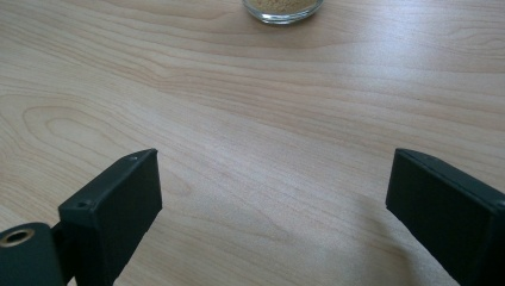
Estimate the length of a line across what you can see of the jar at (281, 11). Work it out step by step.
Real size ≈ 4.3 cm
Opposite edges: (249, 11), (313, 11)
Size in pixels = 313 - 249 = 64 px
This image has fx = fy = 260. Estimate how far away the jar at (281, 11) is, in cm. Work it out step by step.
Distance from the camera = focal length · real size / size in pixels = 260 · 4.3 / 64 = 17.5 cm
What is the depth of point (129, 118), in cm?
14.8
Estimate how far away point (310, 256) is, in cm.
10.2
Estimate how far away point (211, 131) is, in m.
0.138
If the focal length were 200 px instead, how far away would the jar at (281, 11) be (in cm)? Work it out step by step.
Distance from the camera = focal length · real size / size in pixels = 200 · 4.3 / 64 = 13.4 cm
